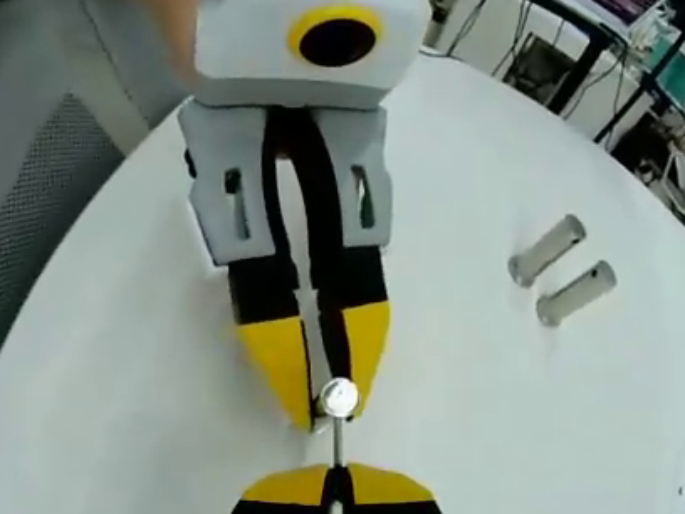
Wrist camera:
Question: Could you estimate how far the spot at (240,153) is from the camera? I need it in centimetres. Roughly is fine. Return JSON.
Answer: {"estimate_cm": 12}

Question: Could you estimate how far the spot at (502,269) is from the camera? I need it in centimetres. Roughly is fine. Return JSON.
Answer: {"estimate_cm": 24}

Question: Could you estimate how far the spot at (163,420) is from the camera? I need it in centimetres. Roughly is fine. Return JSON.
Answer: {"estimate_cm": 14}

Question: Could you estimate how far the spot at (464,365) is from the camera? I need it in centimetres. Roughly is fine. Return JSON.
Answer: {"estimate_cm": 20}

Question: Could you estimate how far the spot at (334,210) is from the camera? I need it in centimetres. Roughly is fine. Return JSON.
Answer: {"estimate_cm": 14}

